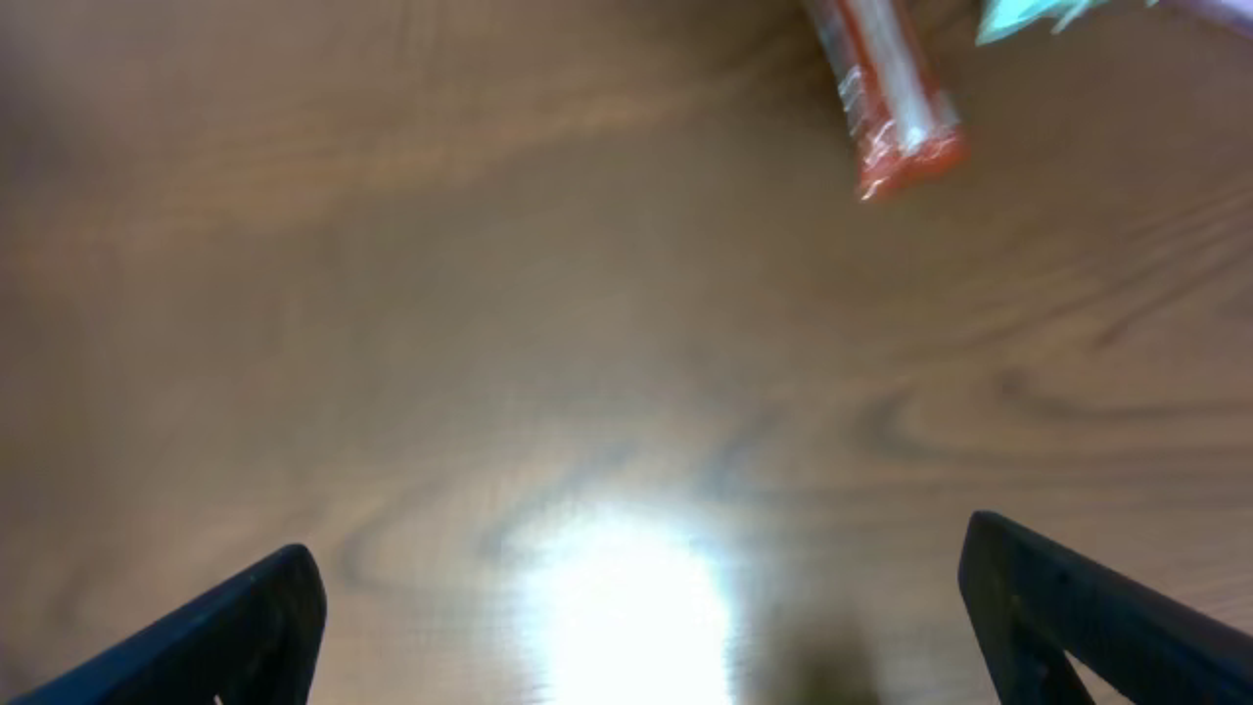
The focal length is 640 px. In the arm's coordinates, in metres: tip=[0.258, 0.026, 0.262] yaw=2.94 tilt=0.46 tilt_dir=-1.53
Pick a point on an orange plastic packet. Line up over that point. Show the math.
Orange plastic packet: at (903, 118)
Going straight down, the gripper lands at: (681, 419)
Error right in the image ≈ 0.106 m
Error up in the image ≈ 0.147 m
Image right, in the arm's axes = (cos(yaw), sin(yaw)) = (cos(2.94), sin(2.94)) = (-0.980, 0.200)
Image up, in the arm's axes = (-sin(yaw), cos(yaw)) = (-0.200, -0.980)
Move = error right × image right + error up × image up = 0.106 × (-0.980, 0.200) + 0.147 × (-0.200, -0.980) = (-0.133, -0.123) m
Target = tip + move = (0.258, 0.026) + (-0.133, -0.123) = (0.125, -0.097) m
Distance to move = √((-0.133)² + (-0.123)²) = 0.181 m
Lined up to begin with (within 0.02 m)? 0.181 ≥ 0.02, so no
